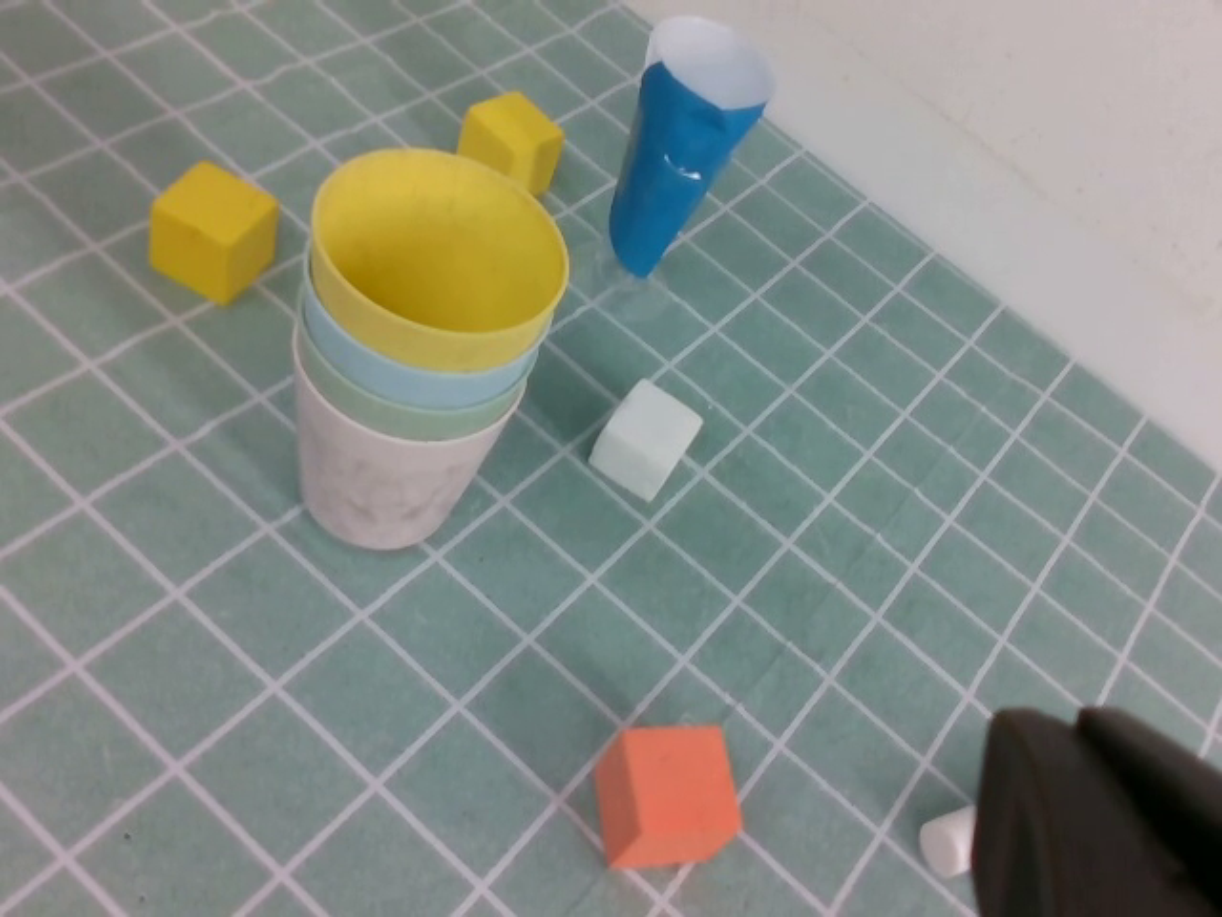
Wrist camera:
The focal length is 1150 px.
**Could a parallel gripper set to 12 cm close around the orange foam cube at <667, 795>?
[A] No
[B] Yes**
B

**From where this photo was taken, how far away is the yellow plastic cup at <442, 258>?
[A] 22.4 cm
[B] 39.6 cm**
B

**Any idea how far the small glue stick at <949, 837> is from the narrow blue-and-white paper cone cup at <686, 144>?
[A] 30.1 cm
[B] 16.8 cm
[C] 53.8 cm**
A

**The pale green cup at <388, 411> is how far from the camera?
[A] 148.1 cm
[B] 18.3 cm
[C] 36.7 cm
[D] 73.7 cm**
C

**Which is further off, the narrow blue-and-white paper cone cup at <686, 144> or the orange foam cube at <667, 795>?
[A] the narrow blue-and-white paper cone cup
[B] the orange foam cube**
A

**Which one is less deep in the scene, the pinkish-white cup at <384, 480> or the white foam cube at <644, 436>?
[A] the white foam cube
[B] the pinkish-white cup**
B

